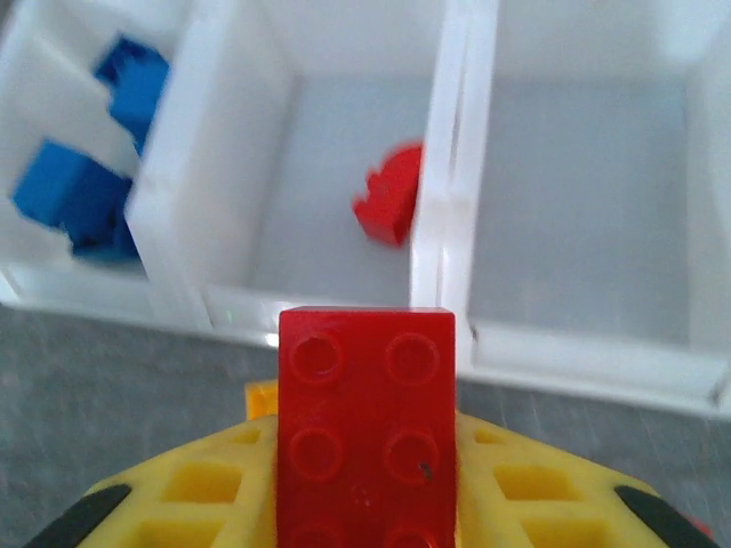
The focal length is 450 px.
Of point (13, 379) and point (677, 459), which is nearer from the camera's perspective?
point (677, 459)

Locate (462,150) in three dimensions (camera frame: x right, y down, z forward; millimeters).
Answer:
(34, -44, 163)

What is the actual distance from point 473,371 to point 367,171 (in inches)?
5.07

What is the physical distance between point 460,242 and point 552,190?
0.106 m

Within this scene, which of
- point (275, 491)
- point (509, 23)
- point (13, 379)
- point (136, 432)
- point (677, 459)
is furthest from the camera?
point (13, 379)

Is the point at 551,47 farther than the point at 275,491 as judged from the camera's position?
Yes

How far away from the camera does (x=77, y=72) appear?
26.3cm

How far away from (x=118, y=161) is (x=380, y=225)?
0.196m

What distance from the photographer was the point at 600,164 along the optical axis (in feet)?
0.755

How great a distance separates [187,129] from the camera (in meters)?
0.192

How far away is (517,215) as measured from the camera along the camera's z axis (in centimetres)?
23.2

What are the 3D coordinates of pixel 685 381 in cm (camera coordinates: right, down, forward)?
(11.8, 4.2, 16.5)

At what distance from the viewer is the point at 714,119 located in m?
0.201

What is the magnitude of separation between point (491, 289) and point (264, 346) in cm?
12.4

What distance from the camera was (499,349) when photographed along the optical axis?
0.177 m

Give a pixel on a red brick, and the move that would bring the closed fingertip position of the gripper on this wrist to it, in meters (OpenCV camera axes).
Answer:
[366, 422], offset (-0.001, -0.009, -0.018)

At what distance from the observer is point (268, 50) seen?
0.799ft

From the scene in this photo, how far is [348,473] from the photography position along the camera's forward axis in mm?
75
